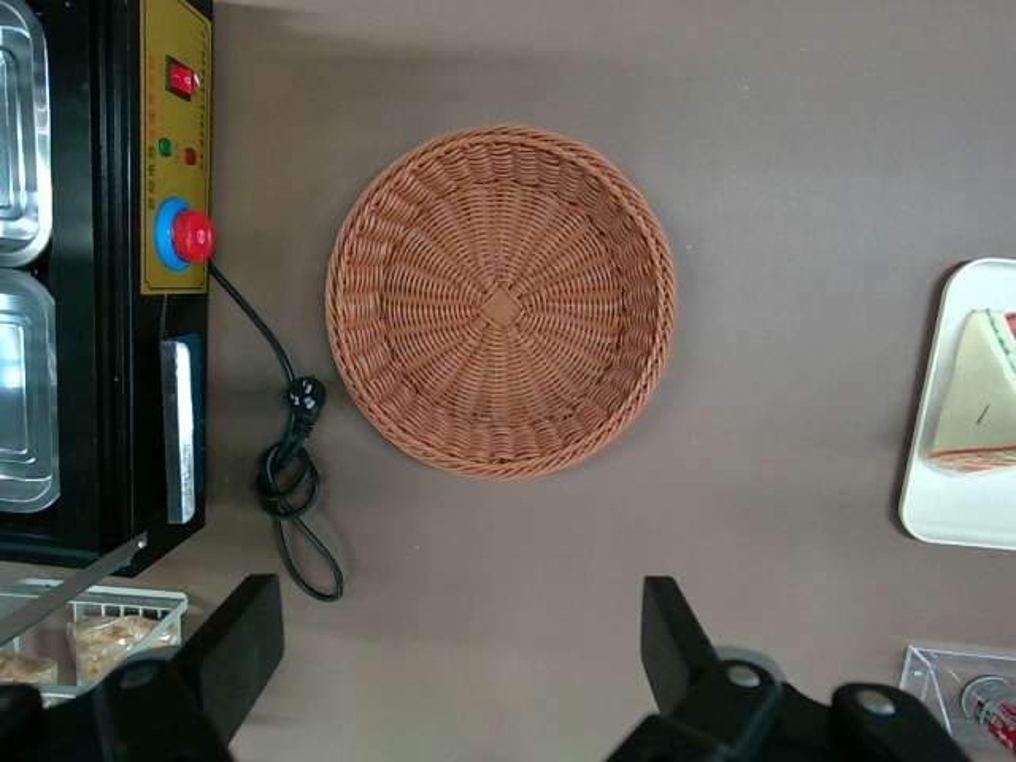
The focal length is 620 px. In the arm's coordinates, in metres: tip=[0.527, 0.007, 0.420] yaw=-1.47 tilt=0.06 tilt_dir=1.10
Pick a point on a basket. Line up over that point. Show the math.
Basket: at (500, 302)
Going straight down, the gripper lands at: (518, 387)
Error right in the image ≈ -0.014 m
Error up in the image ≈ 0.077 m
Image right, in the arm's axes = (cos(yaw), sin(yaw)) = (cos(-1.47), sin(-1.47)) = (0.101, -0.995)
Image up, in the arm's axes = (-sin(yaw), cos(yaw)) = (0.995, 0.101)
Move = error right × image right + error up × image up = -0.014 × (0.101, -0.995) + 0.077 × (0.995, 0.101) = (0.075, 0.022) m
New position = tip + move = (0.527, 0.007) + (0.075, 0.022) = (0.602, 0.029) m
Length of the move = √(0.075² + 0.022²) = 0.078 m
Lined up before moving (within 0.02 m)? 0.078 ≥ 0.02, so no
